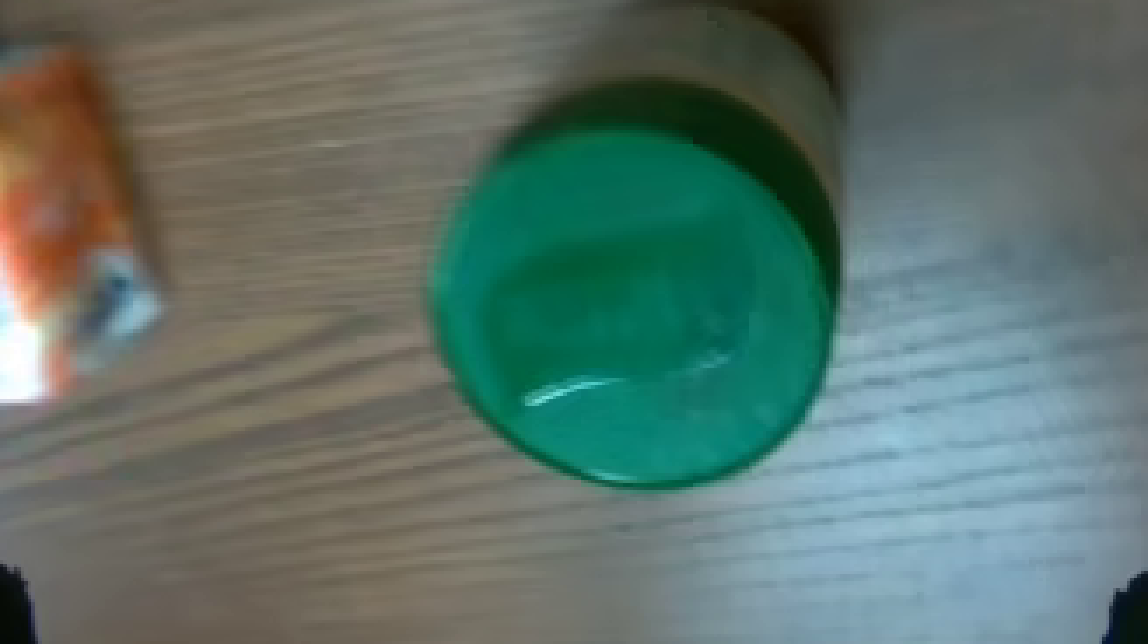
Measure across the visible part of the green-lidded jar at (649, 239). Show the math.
Physical size ≈ 6.0 cm
Opposite edges: (525, 123), (813, 394)
Apparent size = sqrt((813 - 525)^2 + (394 - 123)^2) = 395 px
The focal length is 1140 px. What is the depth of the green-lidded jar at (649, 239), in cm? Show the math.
Distance = focal length * physical size / apparent size = 1140 * 6.0 / 395 = 17.3 cm
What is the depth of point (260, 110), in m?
0.279
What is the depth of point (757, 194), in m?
0.163
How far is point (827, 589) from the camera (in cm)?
29.4
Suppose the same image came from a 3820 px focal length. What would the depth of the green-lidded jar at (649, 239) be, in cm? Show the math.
Distance = focal length * physical size / apparent size = 3820 * 6.0 / 395 = 58.0 cm
